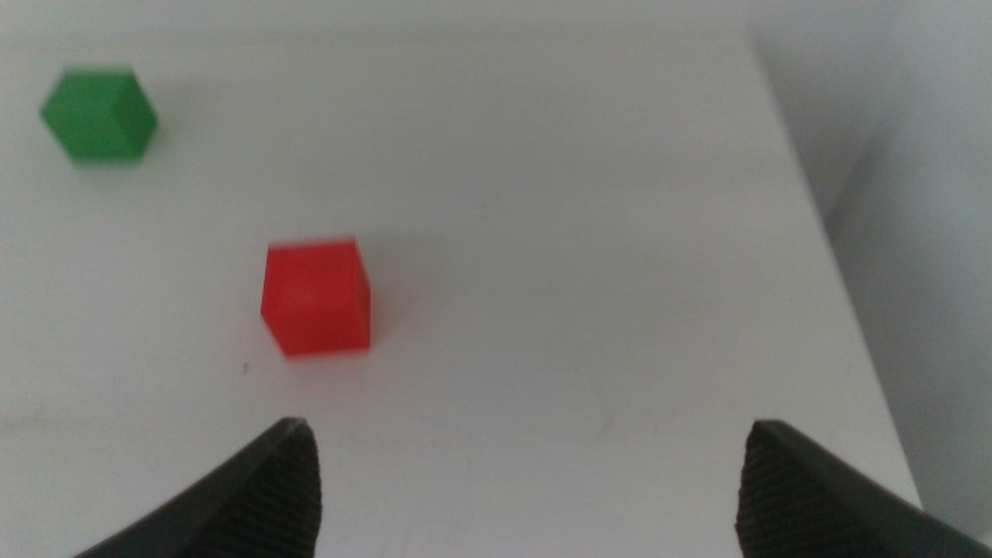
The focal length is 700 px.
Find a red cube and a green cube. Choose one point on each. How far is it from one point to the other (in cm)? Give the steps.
Red cube: pixel (315, 293), depth ≈ 39.3 cm
Green cube: pixel (98, 115), depth ≈ 50.5 cm
Difference in the image plane ≈ 22.2 cm
Depth difference = 50.5 − 39.3 = 11.2 cm
Total distance = √(difference in the image plane² + depth difference²) = √(22.2² + 11.2²) = 24.9 cm
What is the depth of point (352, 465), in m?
0.383
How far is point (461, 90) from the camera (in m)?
0.592
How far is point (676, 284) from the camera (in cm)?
45.5
